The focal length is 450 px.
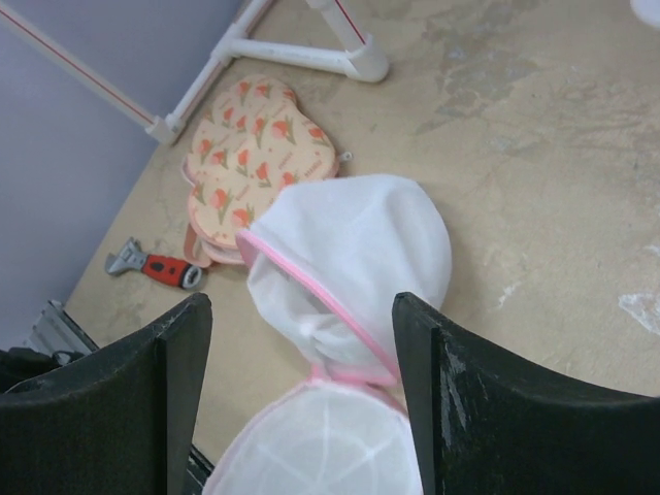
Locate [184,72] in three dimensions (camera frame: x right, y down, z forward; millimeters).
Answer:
(-281, -335, 847)

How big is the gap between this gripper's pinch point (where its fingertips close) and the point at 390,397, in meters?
0.21

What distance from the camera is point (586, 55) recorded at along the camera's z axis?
37.1 centimetres

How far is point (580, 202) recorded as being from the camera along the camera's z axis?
32.2cm

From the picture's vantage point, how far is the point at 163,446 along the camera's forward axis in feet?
0.32

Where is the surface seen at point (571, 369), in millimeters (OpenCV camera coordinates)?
(148, 75, 279)

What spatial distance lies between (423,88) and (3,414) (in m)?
0.47

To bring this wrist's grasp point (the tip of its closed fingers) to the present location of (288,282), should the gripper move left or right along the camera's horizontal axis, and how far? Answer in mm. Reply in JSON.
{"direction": "left", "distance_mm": 25}

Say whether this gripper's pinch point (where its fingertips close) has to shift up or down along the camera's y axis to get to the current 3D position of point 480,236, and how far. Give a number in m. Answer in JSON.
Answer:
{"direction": "up", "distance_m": 0.026}

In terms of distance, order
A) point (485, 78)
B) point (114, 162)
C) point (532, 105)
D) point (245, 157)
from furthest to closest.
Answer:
1. point (114, 162)
2. point (245, 157)
3. point (485, 78)
4. point (532, 105)

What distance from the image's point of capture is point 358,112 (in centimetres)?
50.5

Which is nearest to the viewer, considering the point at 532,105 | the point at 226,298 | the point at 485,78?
the point at 532,105

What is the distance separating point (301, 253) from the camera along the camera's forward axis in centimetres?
32.2

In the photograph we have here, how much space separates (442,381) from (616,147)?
305 mm

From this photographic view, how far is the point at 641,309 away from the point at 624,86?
17.4 centimetres

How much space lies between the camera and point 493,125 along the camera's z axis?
394 mm

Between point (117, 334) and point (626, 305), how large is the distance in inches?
22.64

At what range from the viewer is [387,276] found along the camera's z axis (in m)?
0.31

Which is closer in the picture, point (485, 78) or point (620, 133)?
point (620, 133)

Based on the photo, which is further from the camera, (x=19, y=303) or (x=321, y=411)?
(x=19, y=303)

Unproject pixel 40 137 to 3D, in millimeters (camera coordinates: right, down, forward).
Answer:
(-468, -178, 697)

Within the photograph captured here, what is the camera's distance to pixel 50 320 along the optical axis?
0.72 m

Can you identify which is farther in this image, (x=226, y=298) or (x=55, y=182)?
(x=55, y=182)

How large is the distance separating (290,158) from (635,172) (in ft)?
1.01

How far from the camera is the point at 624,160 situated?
0.32 m

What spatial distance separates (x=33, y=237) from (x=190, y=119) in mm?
327

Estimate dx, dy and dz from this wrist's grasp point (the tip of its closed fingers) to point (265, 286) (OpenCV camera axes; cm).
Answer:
(-4.5, 1.5, 22.8)
